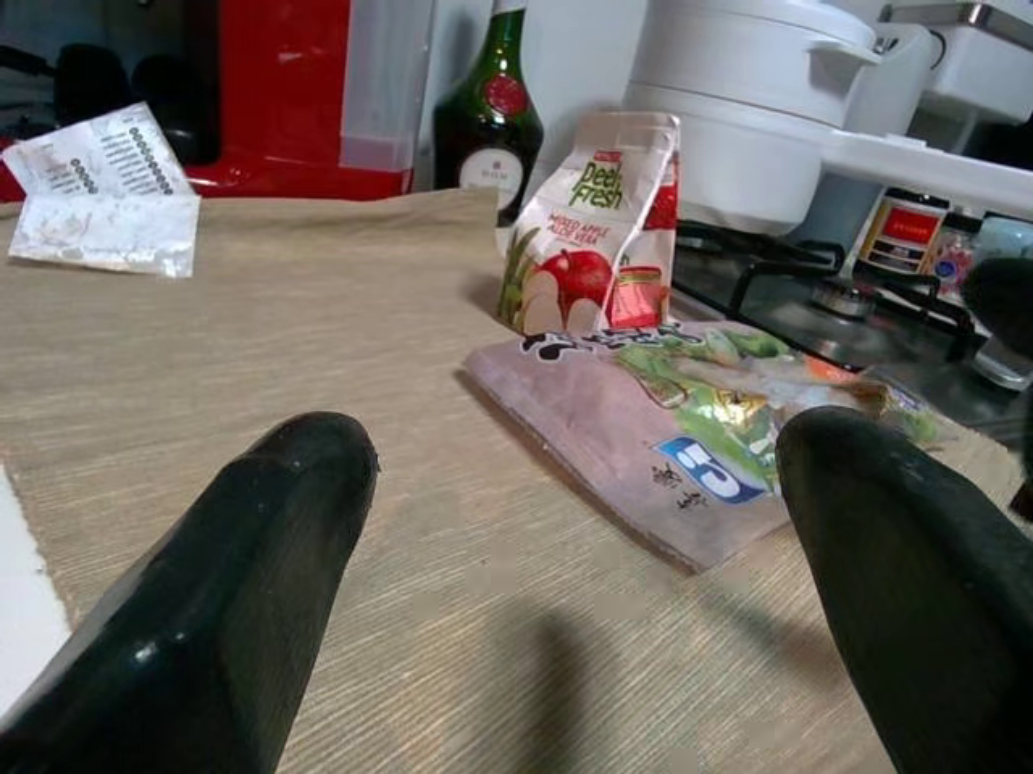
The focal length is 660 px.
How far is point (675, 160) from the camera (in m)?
0.295
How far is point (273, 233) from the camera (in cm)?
37.0
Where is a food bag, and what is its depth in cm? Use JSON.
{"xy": [589, 257], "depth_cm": 29.9}
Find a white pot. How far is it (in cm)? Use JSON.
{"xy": [791, 57], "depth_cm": 48.4}
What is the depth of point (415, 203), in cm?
43.6
